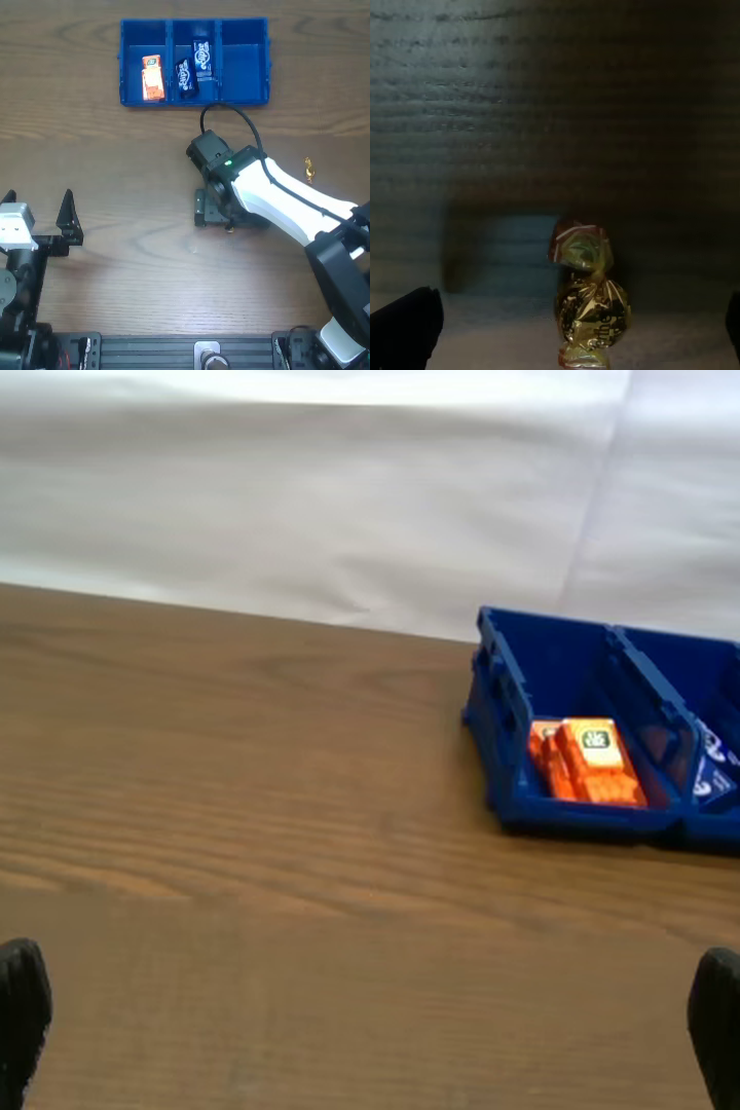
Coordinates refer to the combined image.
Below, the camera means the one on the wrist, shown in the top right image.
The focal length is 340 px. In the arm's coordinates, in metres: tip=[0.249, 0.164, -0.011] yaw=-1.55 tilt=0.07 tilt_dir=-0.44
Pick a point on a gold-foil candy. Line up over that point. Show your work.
Gold-foil candy: at (590, 310)
Where the gripper would land: (589, 291)
Gap right in the picture ≈ 0.000 m
Gap up in the picture ≈ 0.000 m
Picture right, in the arm's axes = (cos(yaw), sin(yaw)) = (cos(-1.55), sin(-1.55)) = (0.021, -1.000)
Picture up, in the arm's axes = (-sin(yaw), cos(yaw)) = (1.000, 0.021)
Move = gap right × picture right + gap up × picture up = 0.000 × (0.021, -1.000) + 0.000 × (1.000, 0.021) = (0.000, 0.000) m
Goal = tip + move = (0.249, 0.164) + (0.000, 0.000) = (0.249, 0.164) m
Length of the move = √(0.000² + 0.000²) = 0.000 m
Lined up before the move (within 0.02 m)? 0.000 < 0.02, so yes
